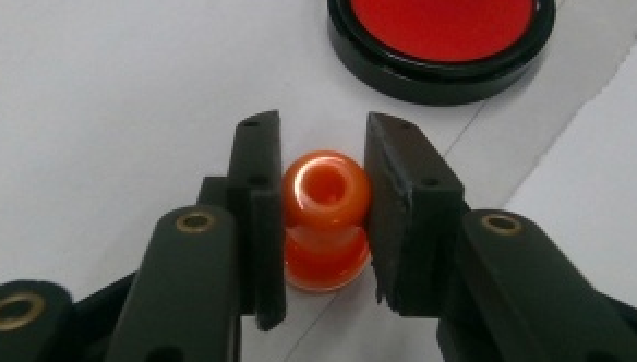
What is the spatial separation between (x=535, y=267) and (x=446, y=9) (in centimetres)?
10.2

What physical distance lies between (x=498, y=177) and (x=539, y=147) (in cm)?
1.7

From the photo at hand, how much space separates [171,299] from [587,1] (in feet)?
0.554

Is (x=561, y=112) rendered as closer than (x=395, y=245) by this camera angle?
No

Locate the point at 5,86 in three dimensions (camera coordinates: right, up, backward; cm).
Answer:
(-10.1, 3.1, -14.8)

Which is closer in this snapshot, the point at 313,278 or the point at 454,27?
the point at 313,278

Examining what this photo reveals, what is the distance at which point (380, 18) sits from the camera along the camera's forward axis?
0.145m

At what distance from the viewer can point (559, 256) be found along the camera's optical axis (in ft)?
0.231

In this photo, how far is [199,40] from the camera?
0.513 feet

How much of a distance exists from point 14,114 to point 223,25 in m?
0.073

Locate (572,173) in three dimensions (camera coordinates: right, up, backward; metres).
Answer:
(0.070, 0.002, -0.135)

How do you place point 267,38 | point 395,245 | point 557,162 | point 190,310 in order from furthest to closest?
point 267,38 → point 557,162 → point 395,245 → point 190,310

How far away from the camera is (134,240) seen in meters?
0.124

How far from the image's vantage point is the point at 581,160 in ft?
0.450

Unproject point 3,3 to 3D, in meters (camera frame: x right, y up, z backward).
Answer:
(-0.113, 0.064, -0.164)

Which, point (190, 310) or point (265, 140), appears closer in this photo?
point (190, 310)

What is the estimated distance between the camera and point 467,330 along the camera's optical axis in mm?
79

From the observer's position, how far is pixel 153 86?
14.8 cm

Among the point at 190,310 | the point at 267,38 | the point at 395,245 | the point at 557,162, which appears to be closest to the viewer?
the point at 190,310

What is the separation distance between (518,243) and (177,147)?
99 millimetres

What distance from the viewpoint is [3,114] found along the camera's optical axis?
14.3 cm

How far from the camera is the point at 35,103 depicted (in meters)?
0.145

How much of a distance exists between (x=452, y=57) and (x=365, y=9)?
0.030 metres
